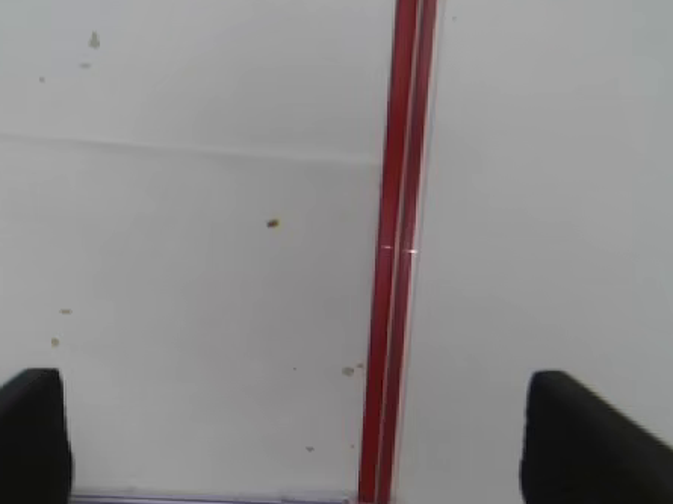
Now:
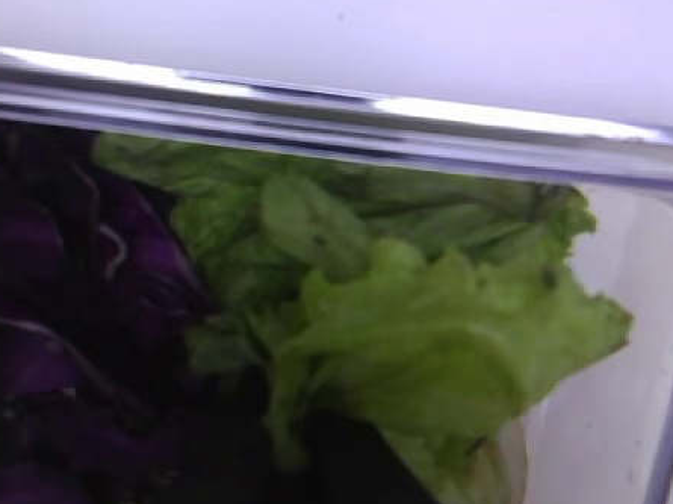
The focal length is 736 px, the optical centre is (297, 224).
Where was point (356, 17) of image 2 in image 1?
out of view
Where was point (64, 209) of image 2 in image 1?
out of view
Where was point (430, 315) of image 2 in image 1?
out of view
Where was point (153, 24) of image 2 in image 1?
out of view
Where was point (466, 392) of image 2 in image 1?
out of view
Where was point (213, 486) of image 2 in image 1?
on the gripper
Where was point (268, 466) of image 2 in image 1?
on the gripper
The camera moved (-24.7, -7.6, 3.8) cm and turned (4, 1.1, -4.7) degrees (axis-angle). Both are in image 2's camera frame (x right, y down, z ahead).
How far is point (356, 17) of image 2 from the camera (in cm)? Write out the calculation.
Match in image 1: out of view, so can't triangulate
Estimated depth ~ 14.4 cm
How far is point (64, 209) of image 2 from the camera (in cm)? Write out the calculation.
Match in image 1: out of view, so can't triangulate
Estimated depth ~ 13.1 cm
